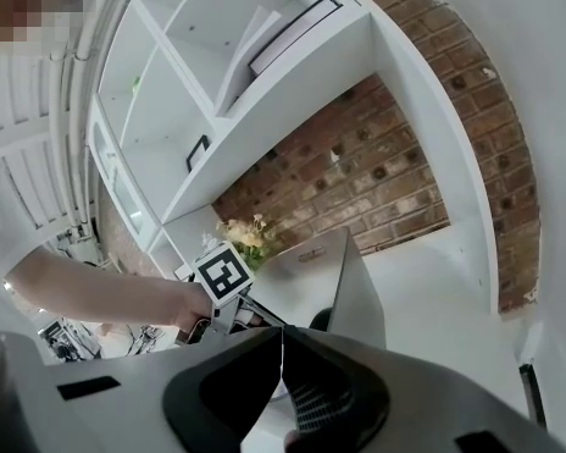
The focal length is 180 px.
Q1. Between point (425,182) and the box at (353,288), how far is it (centimetres)? Round it. Answer in a sentence.
A1. The straight-line distance between the box at (353,288) and point (425,182) is 41 centimeters.

Q2. What's the depth to point (271,101) (centimetres)? Round it. Answer in a sentence.
A2. The depth at point (271,101) is 28 centimeters.

Q3. From the camera, how far is the box at (353,288) (centimetres)? Round it. Answer in a sentence.
A3. In camera coordinates, the box at (353,288) has a depth of 23 centimeters.

Q4. From where this photo was taken, how far away is point (425,182) (centimetres)? Round it. Answer in a sentence.
A4. Along the camera's viewing axis, point (425,182) is 43 centimeters out.

